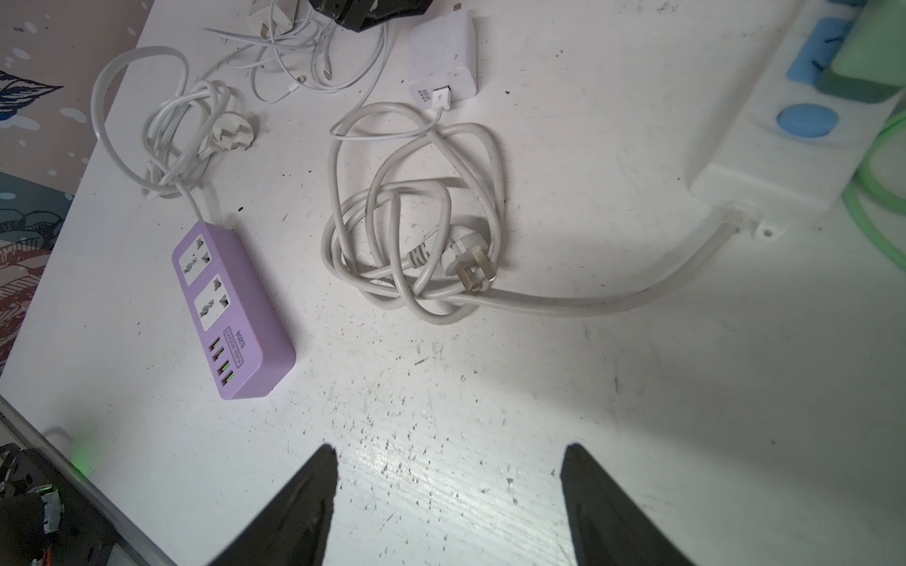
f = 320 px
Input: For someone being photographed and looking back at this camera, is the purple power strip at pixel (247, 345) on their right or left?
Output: right
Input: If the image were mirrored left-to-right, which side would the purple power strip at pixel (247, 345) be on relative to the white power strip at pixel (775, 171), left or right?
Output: right
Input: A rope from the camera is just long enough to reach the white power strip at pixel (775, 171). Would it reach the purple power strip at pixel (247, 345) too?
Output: no
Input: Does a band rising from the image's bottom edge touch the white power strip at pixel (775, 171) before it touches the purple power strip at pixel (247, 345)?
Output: no
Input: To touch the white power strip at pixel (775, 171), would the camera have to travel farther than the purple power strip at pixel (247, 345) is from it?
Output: no
